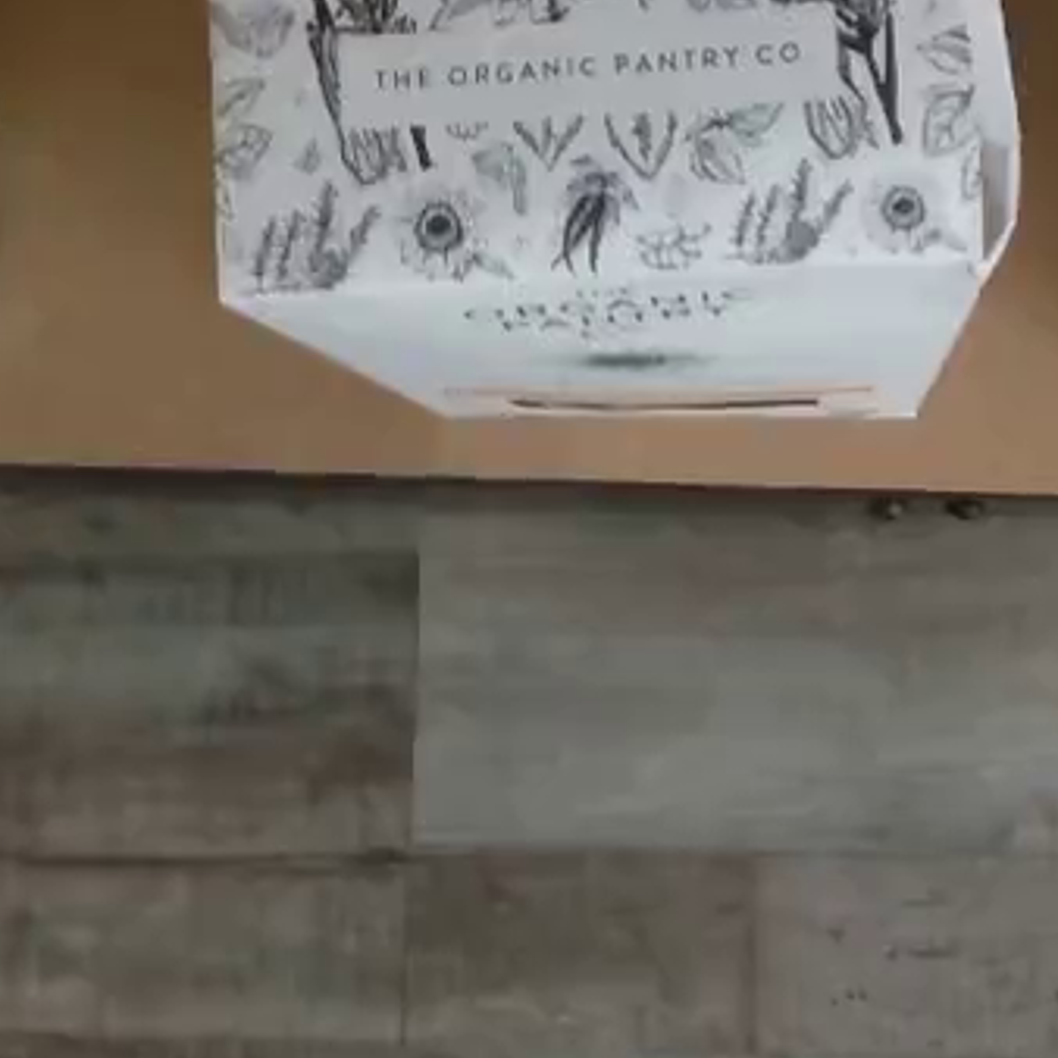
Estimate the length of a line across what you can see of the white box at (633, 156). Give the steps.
Actual span ~ 12.3 cm
Edge pixels: (217, 164), (1015, 150)
Span in pixels = sqrt((1015 - 217)**2 + (164 - 150)**2) = 798 px
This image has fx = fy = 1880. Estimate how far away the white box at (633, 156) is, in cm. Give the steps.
Distance from the camera = focal length * actual span / span in pixels = 1880 * 12.3 / 798 = 29.0 cm
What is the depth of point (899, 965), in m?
0.518
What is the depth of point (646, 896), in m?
0.525
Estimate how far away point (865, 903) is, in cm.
52.1
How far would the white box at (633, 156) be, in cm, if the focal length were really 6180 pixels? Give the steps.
Distance from the camera = focal length * actual span / span in pixels = 6180 * 12.3 / 798 = 95.3 cm
